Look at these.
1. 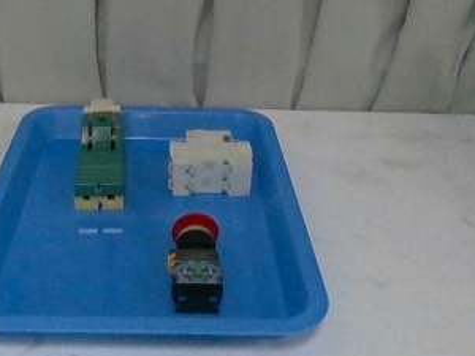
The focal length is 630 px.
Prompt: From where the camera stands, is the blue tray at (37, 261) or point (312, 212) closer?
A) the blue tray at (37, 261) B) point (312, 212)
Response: A

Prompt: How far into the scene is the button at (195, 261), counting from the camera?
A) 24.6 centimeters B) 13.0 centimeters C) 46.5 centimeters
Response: C

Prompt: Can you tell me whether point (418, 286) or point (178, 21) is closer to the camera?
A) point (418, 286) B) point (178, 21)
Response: A

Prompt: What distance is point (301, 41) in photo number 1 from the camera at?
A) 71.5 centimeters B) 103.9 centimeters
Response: A

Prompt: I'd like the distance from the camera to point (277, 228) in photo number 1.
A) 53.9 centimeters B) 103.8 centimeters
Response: A

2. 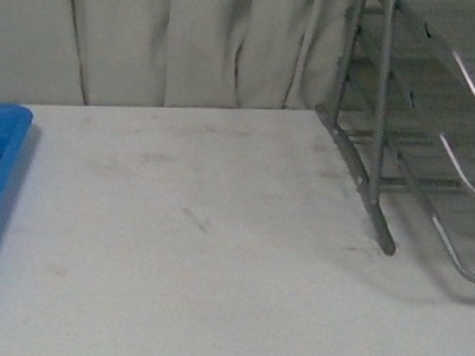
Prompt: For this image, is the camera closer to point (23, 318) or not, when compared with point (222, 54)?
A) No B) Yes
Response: B

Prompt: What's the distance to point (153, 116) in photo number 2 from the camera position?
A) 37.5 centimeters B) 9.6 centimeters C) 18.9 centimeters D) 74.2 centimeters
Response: D

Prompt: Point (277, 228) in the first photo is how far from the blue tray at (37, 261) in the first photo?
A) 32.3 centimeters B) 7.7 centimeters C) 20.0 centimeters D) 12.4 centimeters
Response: C

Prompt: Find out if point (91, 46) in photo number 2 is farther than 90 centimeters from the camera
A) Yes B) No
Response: B

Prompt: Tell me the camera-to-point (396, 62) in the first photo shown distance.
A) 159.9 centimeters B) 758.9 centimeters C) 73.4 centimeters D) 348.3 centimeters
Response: C

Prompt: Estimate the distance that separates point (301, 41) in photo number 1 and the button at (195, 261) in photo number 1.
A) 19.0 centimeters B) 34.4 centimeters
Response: B

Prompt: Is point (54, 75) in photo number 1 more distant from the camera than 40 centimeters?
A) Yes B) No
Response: A

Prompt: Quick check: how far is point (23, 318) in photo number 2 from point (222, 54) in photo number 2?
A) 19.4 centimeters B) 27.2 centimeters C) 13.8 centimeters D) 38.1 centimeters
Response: D

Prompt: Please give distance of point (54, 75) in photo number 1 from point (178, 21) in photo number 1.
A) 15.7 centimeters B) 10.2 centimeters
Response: A

